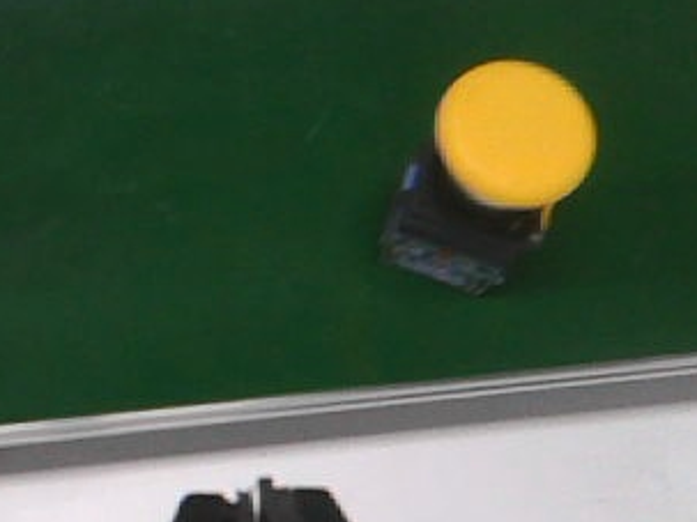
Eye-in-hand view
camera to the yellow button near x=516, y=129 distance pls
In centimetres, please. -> It's roughly 26.2 centimetres from the lens.
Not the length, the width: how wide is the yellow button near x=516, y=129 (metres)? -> It measures about 0.037 metres.
